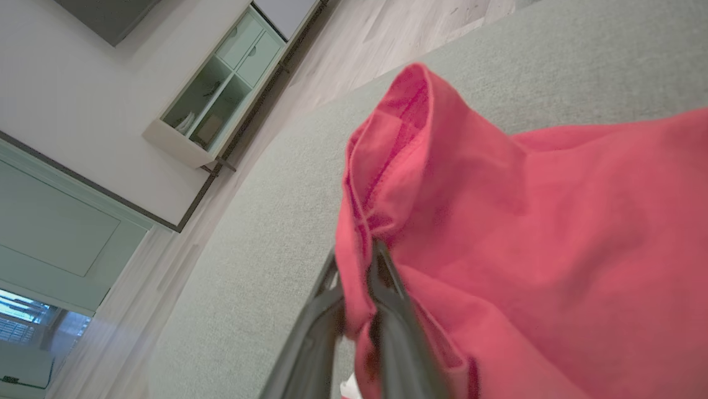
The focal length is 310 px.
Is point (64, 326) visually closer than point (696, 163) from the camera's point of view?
No

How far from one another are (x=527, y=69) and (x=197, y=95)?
6.982 feet

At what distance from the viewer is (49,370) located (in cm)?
193.6

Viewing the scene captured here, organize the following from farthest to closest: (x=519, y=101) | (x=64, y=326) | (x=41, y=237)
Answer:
(x=64, y=326) → (x=41, y=237) → (x=519, y=101)

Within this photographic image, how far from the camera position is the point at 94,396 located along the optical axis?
1.438 metres

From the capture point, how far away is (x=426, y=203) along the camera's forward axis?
119mm

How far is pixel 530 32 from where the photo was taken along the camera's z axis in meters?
0.225

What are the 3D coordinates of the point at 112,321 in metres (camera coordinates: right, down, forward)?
(-1.540, 0.774, 1.849)

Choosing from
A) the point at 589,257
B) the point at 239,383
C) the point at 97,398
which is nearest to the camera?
the point at 589,257

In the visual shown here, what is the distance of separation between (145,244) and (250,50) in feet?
5.249

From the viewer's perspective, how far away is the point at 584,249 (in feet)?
0.317

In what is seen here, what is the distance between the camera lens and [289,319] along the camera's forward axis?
222 mm

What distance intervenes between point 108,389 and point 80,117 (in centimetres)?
143.6

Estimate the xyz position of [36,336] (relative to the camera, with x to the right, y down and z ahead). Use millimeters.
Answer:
(-2186, 934, 1930)

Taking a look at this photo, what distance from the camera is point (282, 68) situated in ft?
8.176

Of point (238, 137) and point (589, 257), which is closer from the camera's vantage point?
point (589, 257)

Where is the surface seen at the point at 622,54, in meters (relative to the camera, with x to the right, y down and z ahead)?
(0.138, -0.075, 0.157)

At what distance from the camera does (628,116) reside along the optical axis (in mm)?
135

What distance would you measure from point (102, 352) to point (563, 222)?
7.834ft

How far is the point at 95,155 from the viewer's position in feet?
5.592

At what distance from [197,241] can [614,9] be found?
1.854 meters

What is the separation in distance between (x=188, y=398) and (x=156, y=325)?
58.19 inches

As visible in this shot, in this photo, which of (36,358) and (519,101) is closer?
(519,101)
